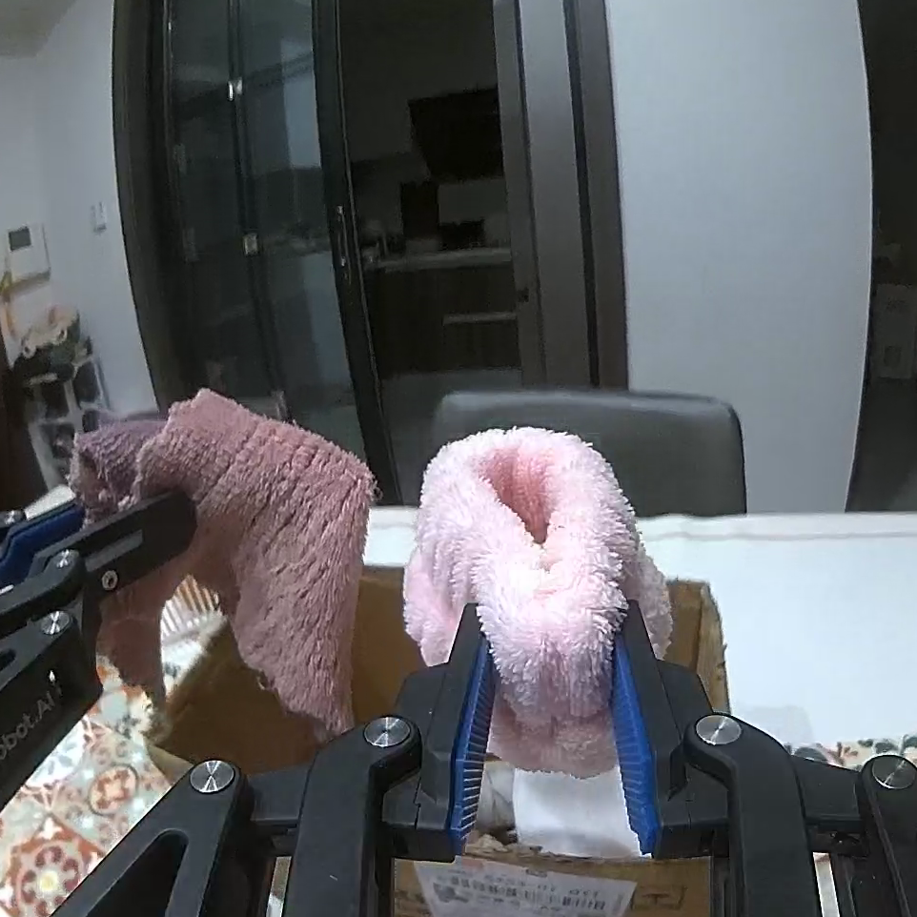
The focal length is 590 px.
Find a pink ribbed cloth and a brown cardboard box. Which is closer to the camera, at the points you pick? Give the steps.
Pink ribbed cloth: at (499, 511), depth ≈ 13.3 cm
Brown cardboard box: at (218, 713), depth ≈ 23.3 cm
Comparison: 13.3 < 23.3
Closer: pink ribbed cloth
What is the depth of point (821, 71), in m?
0.990
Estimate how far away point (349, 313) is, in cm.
155.3
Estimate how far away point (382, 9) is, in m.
2.556
